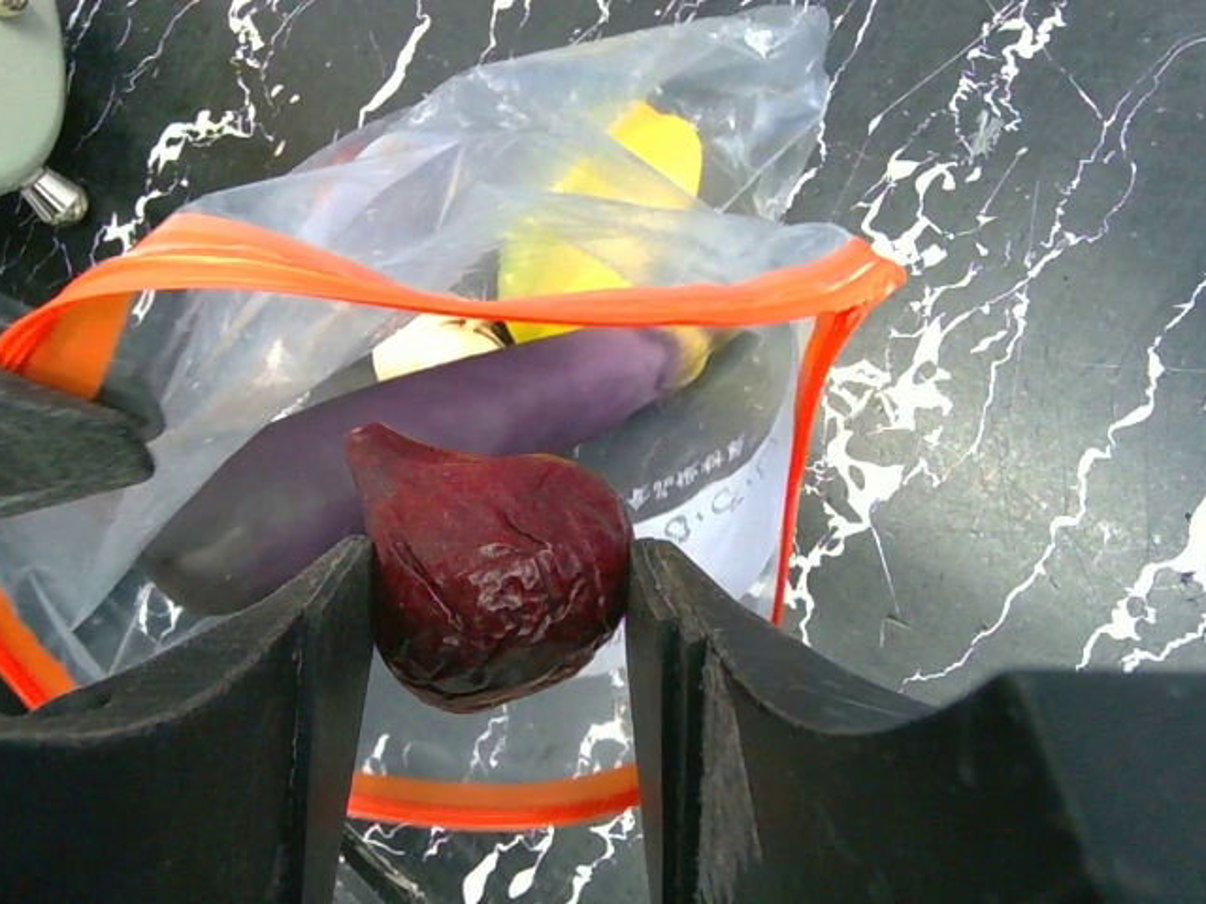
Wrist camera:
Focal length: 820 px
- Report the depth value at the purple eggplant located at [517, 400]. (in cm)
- About 16.5 cm.
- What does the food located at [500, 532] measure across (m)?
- About 0.042 m.
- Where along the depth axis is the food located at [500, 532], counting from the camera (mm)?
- About 131 mm.
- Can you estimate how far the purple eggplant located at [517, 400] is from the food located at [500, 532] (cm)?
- About 4.2 cm.
